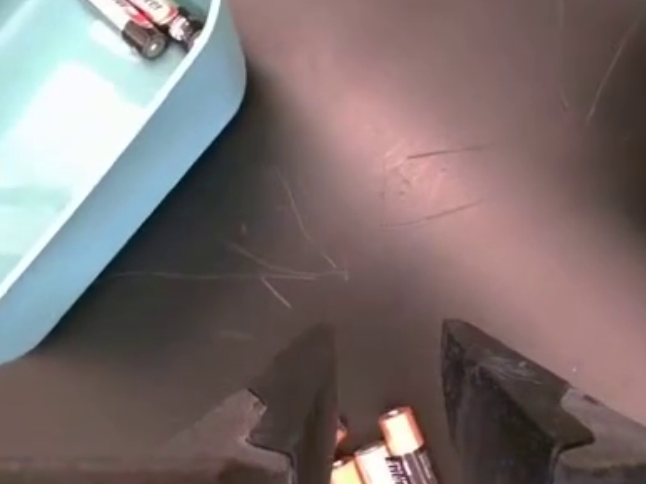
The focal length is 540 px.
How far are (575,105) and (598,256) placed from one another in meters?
0.063

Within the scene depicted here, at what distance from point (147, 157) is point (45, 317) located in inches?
3.43

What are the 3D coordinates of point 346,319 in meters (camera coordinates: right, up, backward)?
(0.010, -0.033, -0.229)

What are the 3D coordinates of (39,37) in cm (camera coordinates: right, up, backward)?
(-13.2, 9.5, -25.6)

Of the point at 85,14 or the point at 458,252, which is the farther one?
the point at 85,14

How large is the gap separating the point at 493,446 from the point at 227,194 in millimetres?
185

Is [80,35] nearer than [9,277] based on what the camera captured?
No

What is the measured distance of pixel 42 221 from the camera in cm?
25.0

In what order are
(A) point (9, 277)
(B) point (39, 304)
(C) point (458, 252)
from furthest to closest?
1. (C) point (458, 252)
2. (B) point (39, 304)
3. (A) point (9, 277)

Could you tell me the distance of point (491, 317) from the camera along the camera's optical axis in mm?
221

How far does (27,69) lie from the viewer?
256 mm

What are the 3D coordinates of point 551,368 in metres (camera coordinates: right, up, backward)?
(0.092, -0.051, -0.216)

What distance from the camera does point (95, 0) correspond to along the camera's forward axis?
0.795ft

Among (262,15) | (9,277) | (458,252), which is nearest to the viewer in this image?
(9,277)

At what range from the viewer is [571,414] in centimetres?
6.5

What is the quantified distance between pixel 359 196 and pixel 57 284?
0.123 m

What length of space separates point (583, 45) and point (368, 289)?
136 millimetres

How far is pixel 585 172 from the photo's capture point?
0.220 m

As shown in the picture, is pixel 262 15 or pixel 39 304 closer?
pixel 39 304

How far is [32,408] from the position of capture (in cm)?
24.6

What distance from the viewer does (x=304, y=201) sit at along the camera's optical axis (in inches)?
9.29

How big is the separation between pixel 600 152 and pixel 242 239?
15.4cm

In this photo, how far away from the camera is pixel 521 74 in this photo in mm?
227
